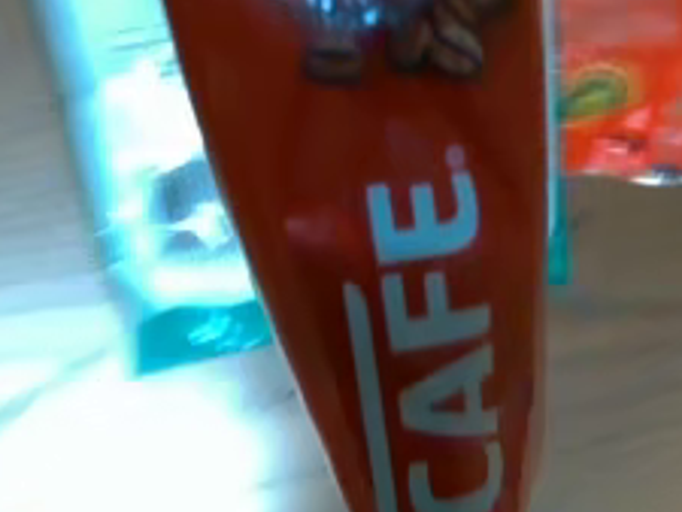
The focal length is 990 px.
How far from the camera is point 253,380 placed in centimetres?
33.0

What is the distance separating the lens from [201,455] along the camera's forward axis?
335 mm

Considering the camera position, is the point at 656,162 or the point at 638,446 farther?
the point at 638,446

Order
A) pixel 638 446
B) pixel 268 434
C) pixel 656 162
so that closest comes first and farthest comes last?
pixel 656 162, pixel 268 434, pixel 638 446

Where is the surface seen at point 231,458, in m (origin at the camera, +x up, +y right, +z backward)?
(-0.069, -0.036, -0.337)

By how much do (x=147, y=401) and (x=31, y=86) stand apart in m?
0.106

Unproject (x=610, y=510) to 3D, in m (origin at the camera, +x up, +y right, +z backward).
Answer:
(-0.099, 0.105, -0.376)

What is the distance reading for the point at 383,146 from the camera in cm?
6.3

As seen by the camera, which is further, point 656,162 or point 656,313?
point 656,313

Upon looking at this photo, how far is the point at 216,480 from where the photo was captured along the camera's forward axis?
33.9 centimetres

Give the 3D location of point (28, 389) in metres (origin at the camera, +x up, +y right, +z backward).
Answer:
(-0.042, -0.096, -0.316)

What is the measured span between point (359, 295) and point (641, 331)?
309 mm

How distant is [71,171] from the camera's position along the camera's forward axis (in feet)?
0.974

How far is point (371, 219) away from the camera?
0.064m

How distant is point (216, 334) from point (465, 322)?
23.5 cm

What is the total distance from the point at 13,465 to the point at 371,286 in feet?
0.940

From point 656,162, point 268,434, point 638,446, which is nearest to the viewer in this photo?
point 656,162

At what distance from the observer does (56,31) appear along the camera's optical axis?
25.4 cm

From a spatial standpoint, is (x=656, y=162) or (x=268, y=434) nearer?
(x=656, y=162)

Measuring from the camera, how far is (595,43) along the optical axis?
280 millimetres

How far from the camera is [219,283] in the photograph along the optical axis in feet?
0.943

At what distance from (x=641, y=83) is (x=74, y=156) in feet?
0.542

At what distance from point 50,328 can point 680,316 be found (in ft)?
0.717
